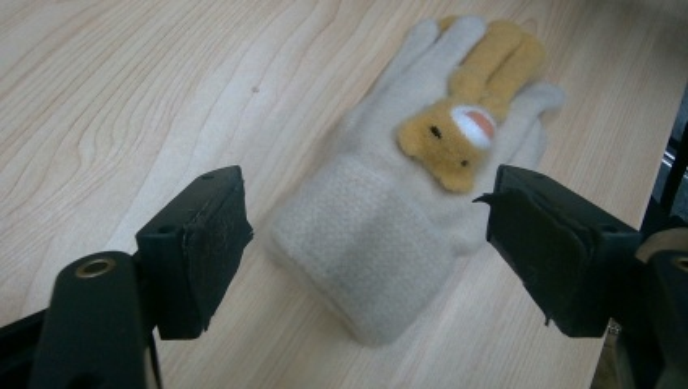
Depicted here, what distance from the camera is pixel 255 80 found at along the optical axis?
7.95 inches

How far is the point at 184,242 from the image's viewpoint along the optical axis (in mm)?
70

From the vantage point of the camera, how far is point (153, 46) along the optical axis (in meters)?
0.198

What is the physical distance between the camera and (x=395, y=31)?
0.229 metres

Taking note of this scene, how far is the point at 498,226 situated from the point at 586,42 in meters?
0.231

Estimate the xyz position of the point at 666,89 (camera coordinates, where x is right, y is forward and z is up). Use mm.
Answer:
(227, 247, 74)

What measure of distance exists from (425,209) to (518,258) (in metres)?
0.072

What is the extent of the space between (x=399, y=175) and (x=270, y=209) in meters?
0.068

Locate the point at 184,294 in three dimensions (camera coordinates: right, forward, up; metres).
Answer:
(-0.033, 0.072, -0.020)

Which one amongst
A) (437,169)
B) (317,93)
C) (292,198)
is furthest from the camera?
(317,93)

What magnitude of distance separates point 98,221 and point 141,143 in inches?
1.72

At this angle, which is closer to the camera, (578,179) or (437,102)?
(437,102)

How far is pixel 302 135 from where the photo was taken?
0.196m

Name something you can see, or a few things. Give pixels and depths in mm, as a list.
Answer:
- smooth pale wood table [122, 98]: 186 mm
- fuzzy fleece glove [406, 187]: 161 mm

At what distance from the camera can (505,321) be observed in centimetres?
18.2

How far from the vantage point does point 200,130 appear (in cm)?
18.8

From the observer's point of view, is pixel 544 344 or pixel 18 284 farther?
pixel 544 344

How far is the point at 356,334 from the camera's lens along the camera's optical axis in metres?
0.161
